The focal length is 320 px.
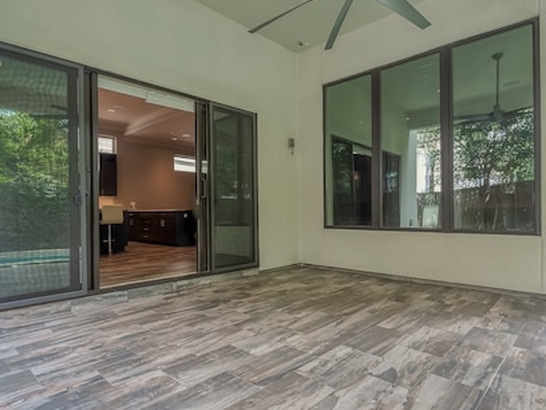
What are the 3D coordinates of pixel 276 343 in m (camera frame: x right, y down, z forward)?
(0.01, 1.05, 2.42)

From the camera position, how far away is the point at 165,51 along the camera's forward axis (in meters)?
4.00

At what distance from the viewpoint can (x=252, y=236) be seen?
514cm

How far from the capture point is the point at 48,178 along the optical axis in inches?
115

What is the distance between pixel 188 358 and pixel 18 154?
2.42 meters

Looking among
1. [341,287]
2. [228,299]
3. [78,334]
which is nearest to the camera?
[78,334]

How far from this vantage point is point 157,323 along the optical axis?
2.76 metres

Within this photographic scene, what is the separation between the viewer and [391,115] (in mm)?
5174

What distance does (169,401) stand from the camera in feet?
5.29

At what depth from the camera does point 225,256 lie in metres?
4.70

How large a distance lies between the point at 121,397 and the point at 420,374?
175cm

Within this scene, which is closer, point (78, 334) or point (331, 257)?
point (78, 334)

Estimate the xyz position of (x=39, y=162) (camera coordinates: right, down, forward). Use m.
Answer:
(-2.27, -0.40, 2.88)

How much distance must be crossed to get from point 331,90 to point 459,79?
190cm

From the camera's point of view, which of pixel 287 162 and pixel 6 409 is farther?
pixel 287 162

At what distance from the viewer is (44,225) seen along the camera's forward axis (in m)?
2.90

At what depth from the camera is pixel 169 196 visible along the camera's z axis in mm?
10702

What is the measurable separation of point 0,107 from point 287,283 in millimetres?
3794

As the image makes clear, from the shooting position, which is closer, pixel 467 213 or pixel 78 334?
pixel 78 334

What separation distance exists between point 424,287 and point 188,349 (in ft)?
11.1

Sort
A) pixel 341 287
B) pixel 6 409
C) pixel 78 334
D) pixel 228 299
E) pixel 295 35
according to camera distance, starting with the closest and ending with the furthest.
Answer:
pixel 6 409
pixel 78 334
pixel 228 299
pixel 341 287
pixel 295 35

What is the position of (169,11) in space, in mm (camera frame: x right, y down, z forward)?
(-1357, -2472, 4062)

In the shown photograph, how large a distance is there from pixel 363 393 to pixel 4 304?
118 inches
